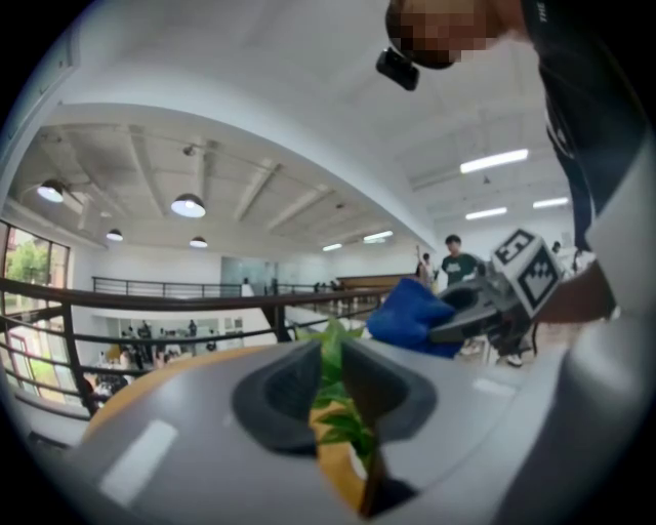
Compared with the point at (343,179), is the point at (438,166) farther from the camera? True or false?
True.
Find the depth of the point at (442,202). Measure in m. Answer in a sentence.
That's 4.03 m.
Tell me the distance from the camera to the point at (303,133). Measure in m. Tell me briefly.
1.23 m or so.
In this picture, how far from the camera is the point at (419,197)? Measure in m. Answer in a sentence.
Its depth is about 3.93 m.
Let me know whether the point at (189,253) is farther from the camera than 9.6 m. True or false?
False.
Give me the direct distance from the point at (419,197) to the point at (189,253). Measure in m. Tell me briefly.
About 7.58 m, straight-line.
What is the distance between the point at (314,250) and the point at (303,133), measured point to point? Measure in m. Tell me briefly.
Roughly 5.87 m.
